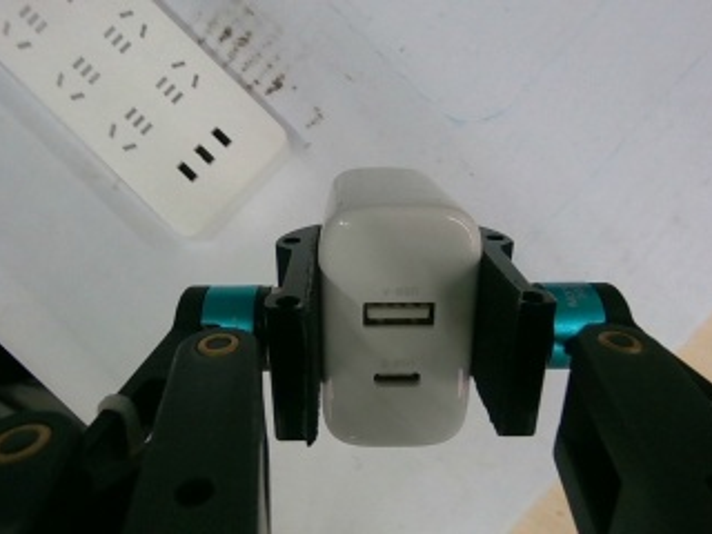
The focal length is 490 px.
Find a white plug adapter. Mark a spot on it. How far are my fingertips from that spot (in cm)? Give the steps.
Where the fingertips would meet: at (380, 294), depth: about 11.2 cm
White plug adapter: at (399, 239), depth: about 9.4 cm
Forward = object depth - fingertip depth = 9.4 - 11.2 = -1.8 cm
Right of the fingertips: about 0.2 cm
Down from the fingertips: about -1.2 cm
Straight-line distance = sqrt(forward^2 + right^2 + down^2) = sqrt((-1.8)^2 + 0.2^2 + (-1.2)^2) = 2.2 cm
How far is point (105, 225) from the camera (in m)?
0.31
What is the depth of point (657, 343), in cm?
7.3
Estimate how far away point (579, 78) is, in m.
0.32
